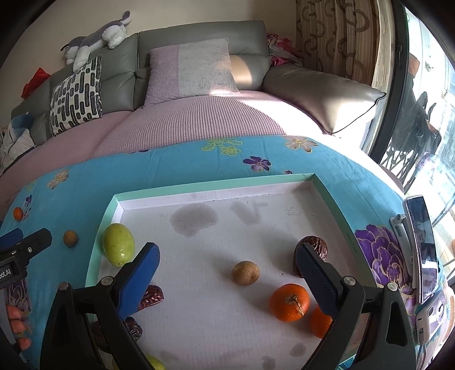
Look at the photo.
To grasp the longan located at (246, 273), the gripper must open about 2.7 centimetres.
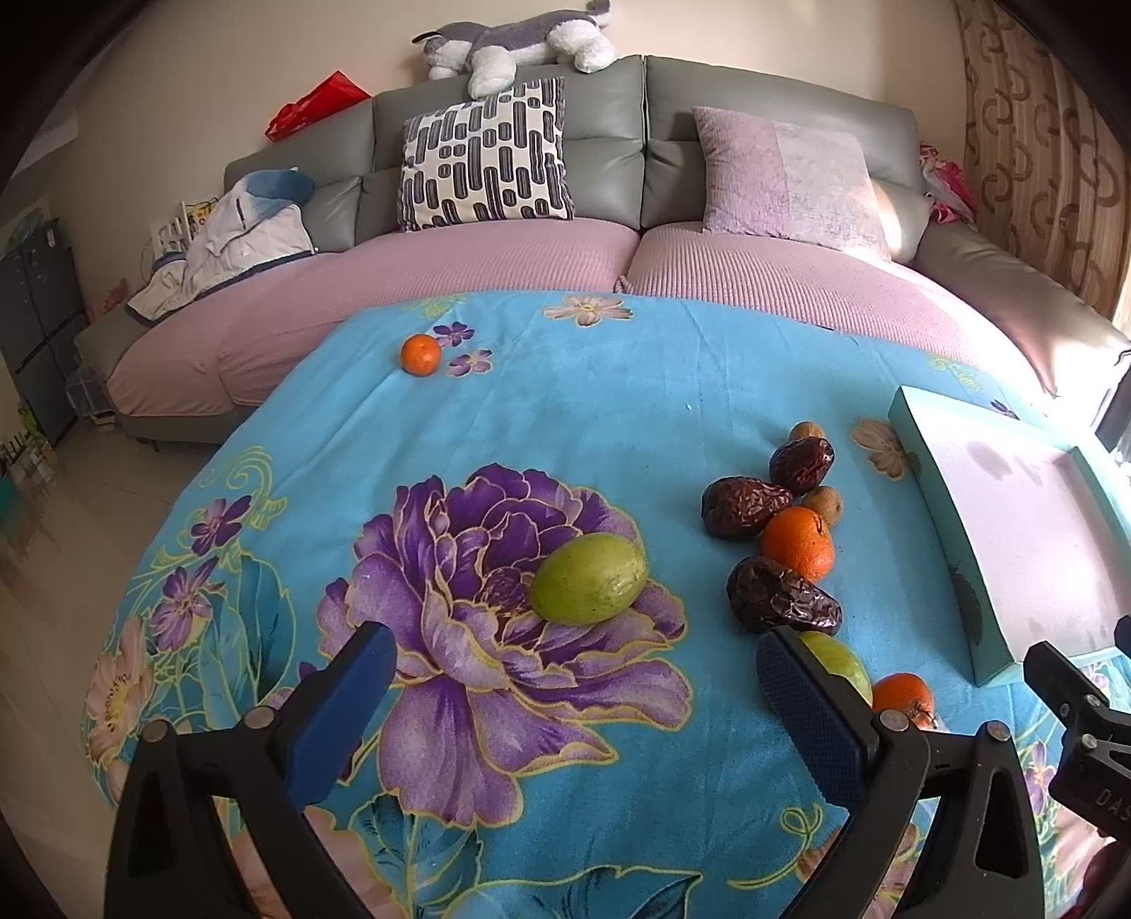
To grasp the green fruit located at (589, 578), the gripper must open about 3.7 centimetres.
